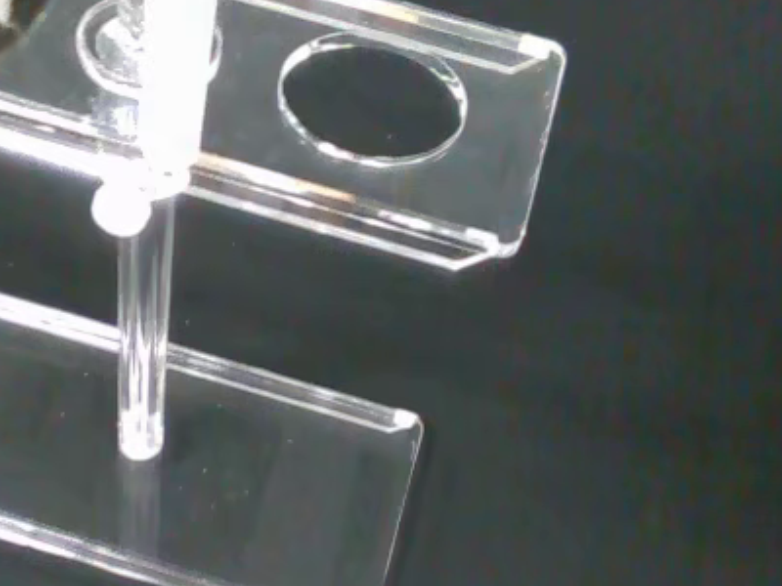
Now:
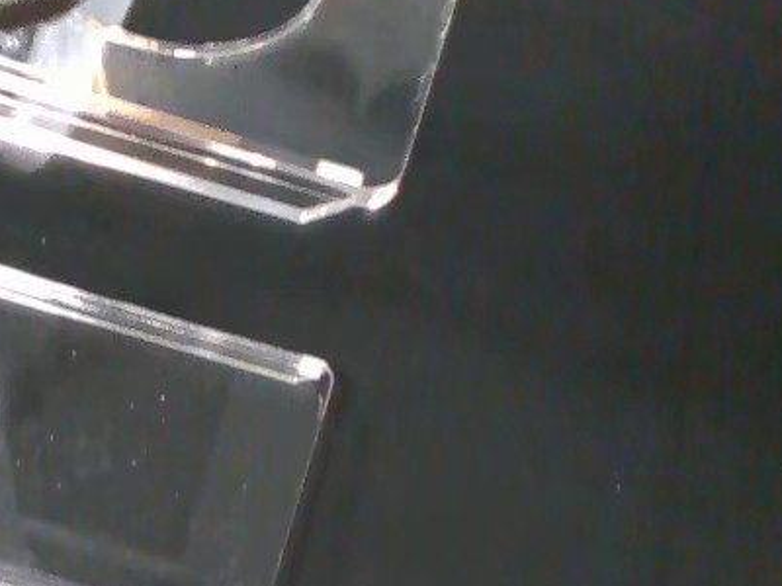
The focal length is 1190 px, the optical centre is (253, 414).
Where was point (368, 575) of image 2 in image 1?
[457, 580]
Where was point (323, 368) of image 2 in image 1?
[414, 419]
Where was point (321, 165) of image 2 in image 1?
[467, 229]
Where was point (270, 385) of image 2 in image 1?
[372, 434]
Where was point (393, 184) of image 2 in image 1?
[517, 243]
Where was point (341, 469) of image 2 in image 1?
[431, 499]
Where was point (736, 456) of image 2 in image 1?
[750, 494]
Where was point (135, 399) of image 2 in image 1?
[266, 443]
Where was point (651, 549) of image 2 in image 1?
[684, 565]
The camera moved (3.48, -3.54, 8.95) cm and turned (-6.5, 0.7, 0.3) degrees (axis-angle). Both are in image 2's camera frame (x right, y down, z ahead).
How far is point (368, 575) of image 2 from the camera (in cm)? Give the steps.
In image 1: (457, 580)
Lens distortion: small
Without the rotation = (457, 580) rotated by (6.5, -0.7, -0.3) degrees = (441, 443)
Disparity in y = 443 - 575 = -132 px
Pixels from centre = 443 - 414 = 29 px
Depth = (focal length × move down - pixels from centre × move ahead) / disparity = (1190 × (-3.54) - 29 × 8.95) / (-132) = (-4212.6 - 259.55) / (-132) = -4472.15 / (-132) = 33.9 cm
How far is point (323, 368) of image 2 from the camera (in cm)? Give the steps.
In image 1: (414, 419)
Lens distortion: small
Without the rotation = (414, 419) rotated by (6.5, -0.7, -0.3) degrees = (400, 283)
Disparity in y = 283 - 368 = -85 px
Pixels from centre = 283 - 414 = -131 px
Depth = (focal length × move down - pixels from centre × move ahead) / disparity = (1190 × (-3.54) - (-131) × 8.95) / (-85) = (-4212.6 - (-1172.45)) / (-85) = -3040.15 / (-85) = 35.8 cm
